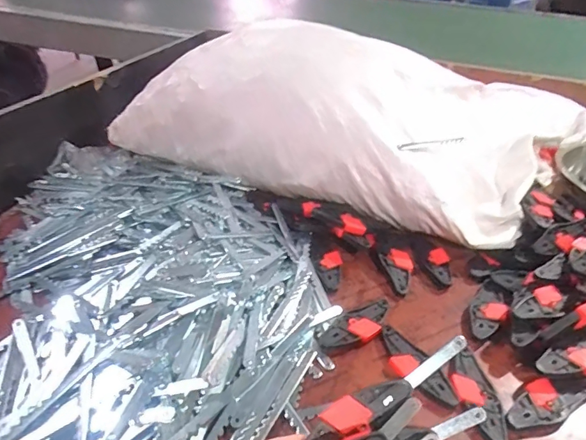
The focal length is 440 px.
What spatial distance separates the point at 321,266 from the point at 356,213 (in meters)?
0.113

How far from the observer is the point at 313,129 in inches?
28.83

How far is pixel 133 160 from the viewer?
849mm

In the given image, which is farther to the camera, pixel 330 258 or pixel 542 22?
pixel 542 22

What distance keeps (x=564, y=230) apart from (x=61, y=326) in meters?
0.721

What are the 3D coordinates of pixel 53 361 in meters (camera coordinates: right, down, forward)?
(-0.267, 0.158, 0.490)

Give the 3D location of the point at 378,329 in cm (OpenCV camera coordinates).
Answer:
(11.2, 14.4, 56.9)

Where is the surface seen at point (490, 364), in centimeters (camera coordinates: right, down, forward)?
(24.6, 18.1, 54.2)

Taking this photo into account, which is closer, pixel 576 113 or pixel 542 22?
pixel 576 113

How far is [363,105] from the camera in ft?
2.436

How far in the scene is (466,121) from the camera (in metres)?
0.785

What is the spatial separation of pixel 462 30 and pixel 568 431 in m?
1.221

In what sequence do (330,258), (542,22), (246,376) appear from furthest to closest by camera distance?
1. (542,22)
2. (330,258)
3. (246,376)

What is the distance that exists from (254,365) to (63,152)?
581 mm

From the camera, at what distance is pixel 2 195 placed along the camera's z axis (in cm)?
75.7

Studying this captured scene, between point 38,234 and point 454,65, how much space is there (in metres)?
0.980

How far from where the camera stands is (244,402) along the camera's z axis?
472 millimetres

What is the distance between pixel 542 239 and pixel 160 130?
65.6 centimetres

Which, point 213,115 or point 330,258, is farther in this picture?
point 213,115

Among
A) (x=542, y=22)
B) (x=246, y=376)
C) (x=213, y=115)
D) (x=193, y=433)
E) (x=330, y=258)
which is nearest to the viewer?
(x=193, y=433)

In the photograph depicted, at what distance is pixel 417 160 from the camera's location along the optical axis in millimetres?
695

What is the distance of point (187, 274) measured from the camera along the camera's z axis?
576 mm

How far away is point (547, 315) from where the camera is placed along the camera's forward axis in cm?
55.3
